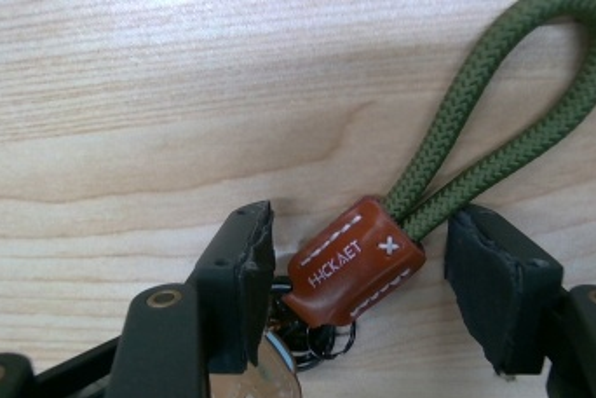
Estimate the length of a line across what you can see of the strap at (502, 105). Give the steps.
Actual size: about 2.8 cm
Edges: (463, 66), (546, 149)
Size in the image = sqrt((546 - 463)^2 + (149 - 66)^2) = 117 px
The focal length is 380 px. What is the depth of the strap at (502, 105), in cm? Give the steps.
Depth = focal length * actual size / size in the image = 380 * 2.8 / 117 = 9.1 cm
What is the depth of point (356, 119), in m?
0.097
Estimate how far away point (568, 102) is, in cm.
8.6
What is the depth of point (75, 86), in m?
0.102
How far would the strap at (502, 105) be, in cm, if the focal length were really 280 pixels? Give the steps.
Depth = focal length * actual size / size in the image = 280 * 2.8 / 117 = 6.7 cm
